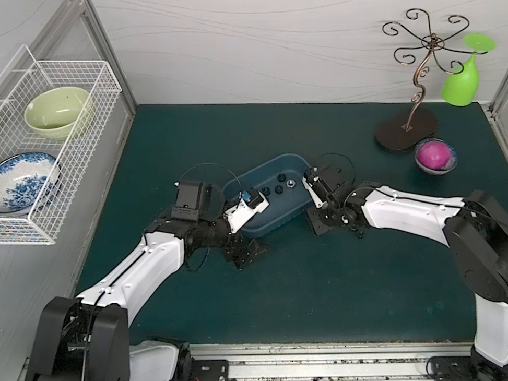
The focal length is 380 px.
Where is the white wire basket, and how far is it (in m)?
(14, 171), 0.650 m
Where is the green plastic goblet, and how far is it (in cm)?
(459, 90), 97.3 cm
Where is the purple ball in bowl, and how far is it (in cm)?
(433, 155), 102.3 cm
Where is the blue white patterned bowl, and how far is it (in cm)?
(17, 184), 65.4 cm
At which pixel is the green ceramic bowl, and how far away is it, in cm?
(53, 113), 72.9 cm
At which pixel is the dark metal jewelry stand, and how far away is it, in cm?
(400, 134), 115.9 cm
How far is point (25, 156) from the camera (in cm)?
65.2
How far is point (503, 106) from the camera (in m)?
1.235
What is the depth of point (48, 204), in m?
0.594
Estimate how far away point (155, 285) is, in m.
0.548
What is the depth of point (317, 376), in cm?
76.9
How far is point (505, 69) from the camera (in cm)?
116.2
